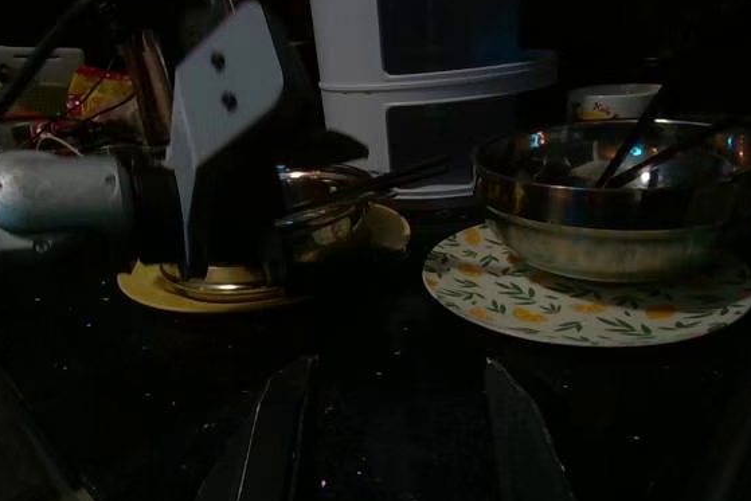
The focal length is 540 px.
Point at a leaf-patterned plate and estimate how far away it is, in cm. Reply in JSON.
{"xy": [474, 277], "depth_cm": 34.8}
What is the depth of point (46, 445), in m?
0.259
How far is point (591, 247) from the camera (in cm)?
28.6
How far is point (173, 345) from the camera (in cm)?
32.2
